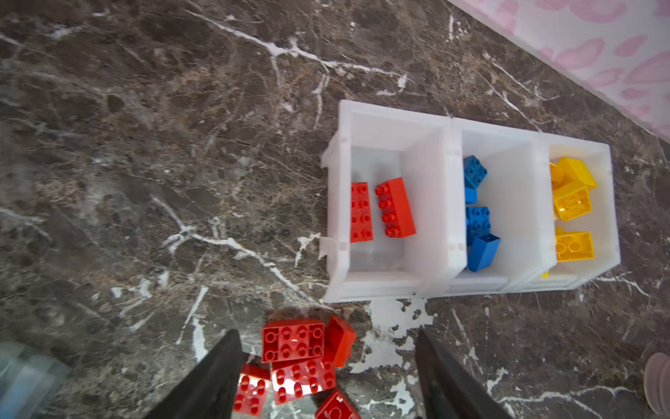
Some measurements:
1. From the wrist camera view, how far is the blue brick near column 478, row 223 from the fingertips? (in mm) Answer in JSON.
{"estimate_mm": 287}
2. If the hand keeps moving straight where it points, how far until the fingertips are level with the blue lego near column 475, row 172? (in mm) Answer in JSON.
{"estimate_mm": 239}
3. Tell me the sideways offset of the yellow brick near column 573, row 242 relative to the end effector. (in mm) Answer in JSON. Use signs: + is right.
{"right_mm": 313}
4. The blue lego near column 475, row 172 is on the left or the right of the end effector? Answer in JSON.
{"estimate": "right"}
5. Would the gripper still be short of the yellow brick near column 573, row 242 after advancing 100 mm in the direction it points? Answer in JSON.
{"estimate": true}
